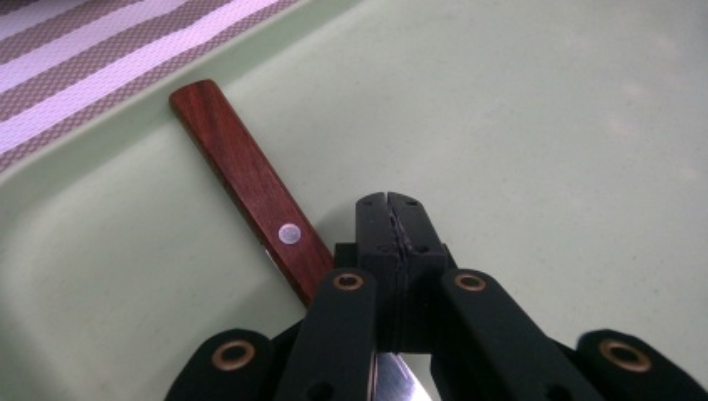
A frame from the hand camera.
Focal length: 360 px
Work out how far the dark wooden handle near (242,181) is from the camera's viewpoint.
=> 0.111 meters
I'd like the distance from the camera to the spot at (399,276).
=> 0.076 meters
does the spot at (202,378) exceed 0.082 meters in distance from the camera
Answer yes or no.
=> no
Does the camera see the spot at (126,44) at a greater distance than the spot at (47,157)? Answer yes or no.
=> yes
